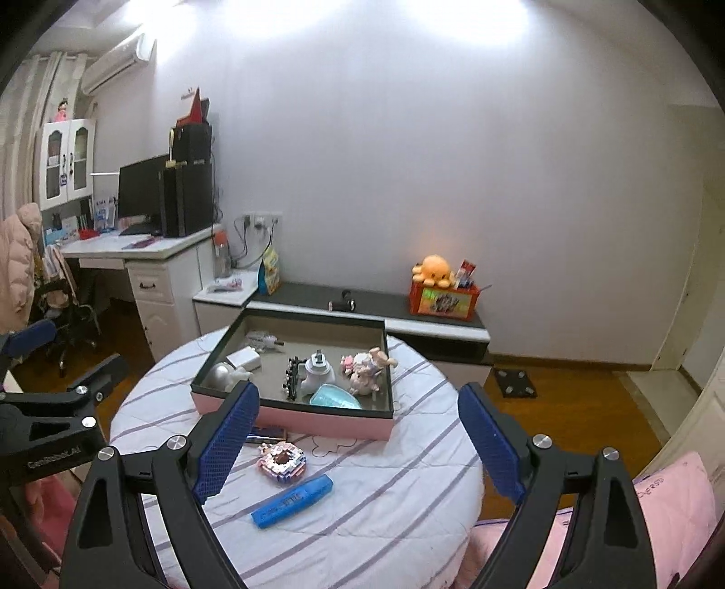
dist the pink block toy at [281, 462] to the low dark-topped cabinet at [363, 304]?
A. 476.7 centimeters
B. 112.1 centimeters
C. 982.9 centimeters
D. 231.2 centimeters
B. 112.1 centimeters
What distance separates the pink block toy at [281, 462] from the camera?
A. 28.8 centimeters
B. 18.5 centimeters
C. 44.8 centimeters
A. 28.8 centimeters
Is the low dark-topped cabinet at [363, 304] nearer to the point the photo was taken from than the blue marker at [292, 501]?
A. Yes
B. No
B. No
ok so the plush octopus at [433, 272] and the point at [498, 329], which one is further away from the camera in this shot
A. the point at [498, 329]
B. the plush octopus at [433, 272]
A. the point at [498, 329]
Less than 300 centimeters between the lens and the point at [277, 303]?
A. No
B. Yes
B. Yes
